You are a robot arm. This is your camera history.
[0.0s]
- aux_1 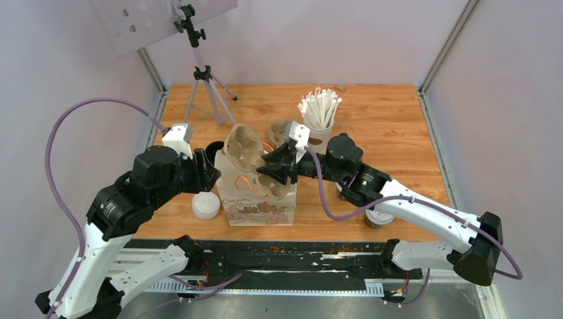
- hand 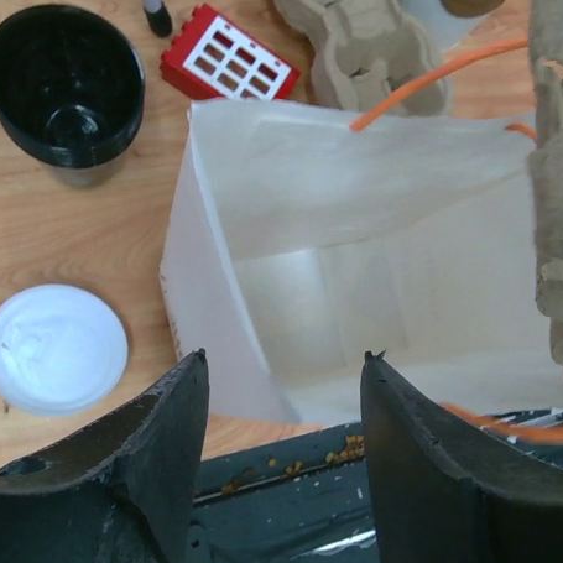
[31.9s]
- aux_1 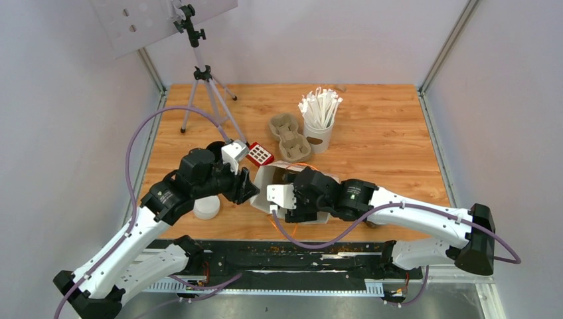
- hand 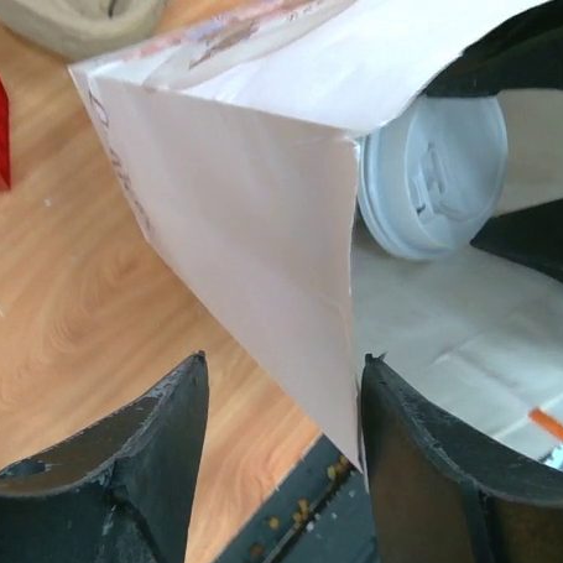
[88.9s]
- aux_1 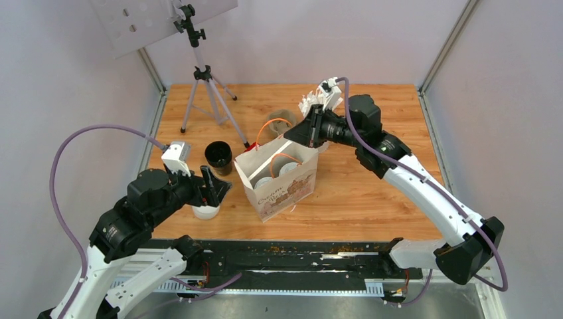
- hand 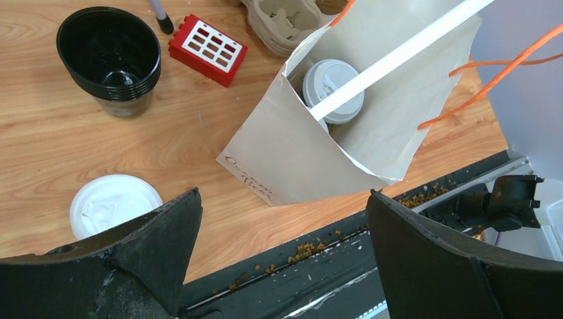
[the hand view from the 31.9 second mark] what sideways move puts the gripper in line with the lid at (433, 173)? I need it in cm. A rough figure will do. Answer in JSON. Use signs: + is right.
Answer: {"right_cm": 6}
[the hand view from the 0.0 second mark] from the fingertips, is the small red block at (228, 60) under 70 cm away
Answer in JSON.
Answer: {"estimate": true}
